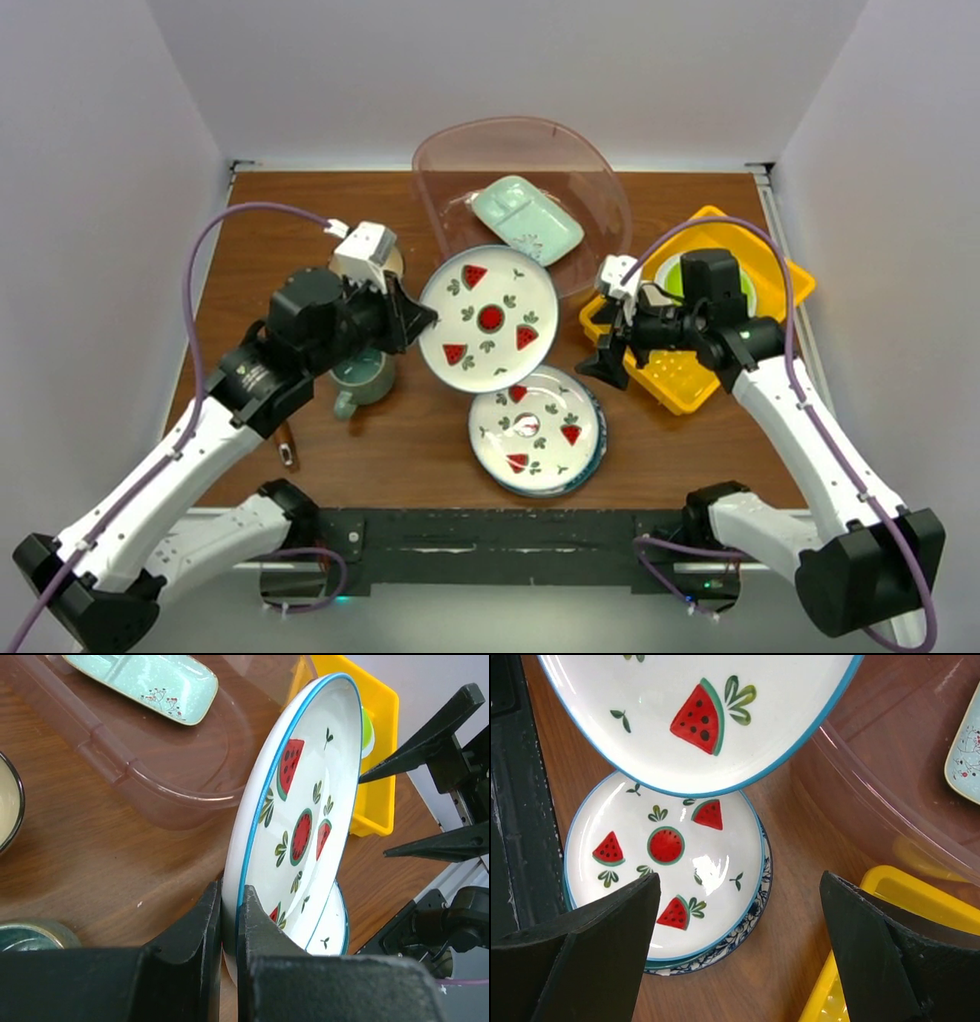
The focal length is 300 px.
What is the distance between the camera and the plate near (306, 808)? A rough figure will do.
21 cm
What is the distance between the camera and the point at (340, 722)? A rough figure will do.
20 cm
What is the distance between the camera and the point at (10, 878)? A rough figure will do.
33 cm
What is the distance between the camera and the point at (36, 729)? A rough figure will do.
39 cm
